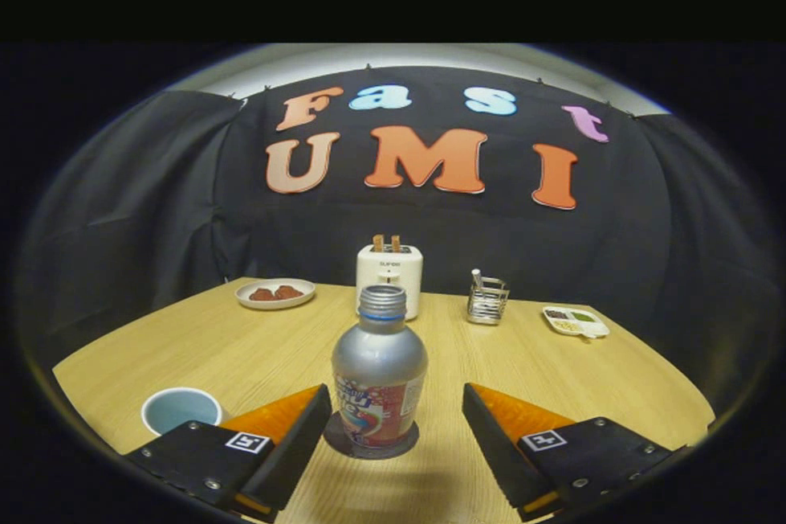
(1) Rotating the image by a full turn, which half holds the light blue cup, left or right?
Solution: Left
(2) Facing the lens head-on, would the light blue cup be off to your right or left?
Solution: Right
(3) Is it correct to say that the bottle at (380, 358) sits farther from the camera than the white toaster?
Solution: No
